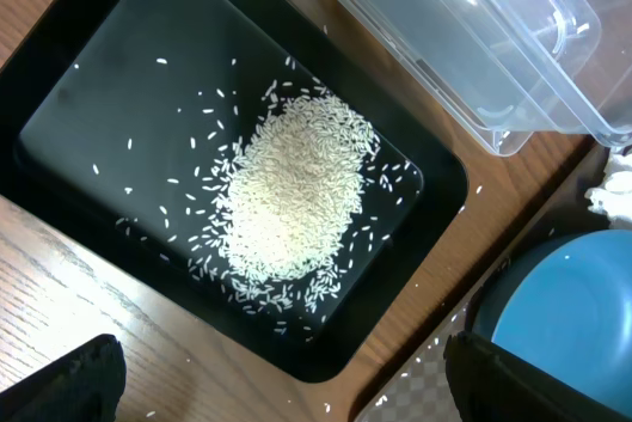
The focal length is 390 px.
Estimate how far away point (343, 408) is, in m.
0.320
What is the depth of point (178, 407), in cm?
29.1
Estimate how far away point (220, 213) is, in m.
0.272
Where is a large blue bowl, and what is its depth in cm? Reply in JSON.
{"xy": [578, 326], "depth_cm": 34.9}
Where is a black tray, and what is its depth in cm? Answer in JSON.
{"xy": [84, 93], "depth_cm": 24.5}
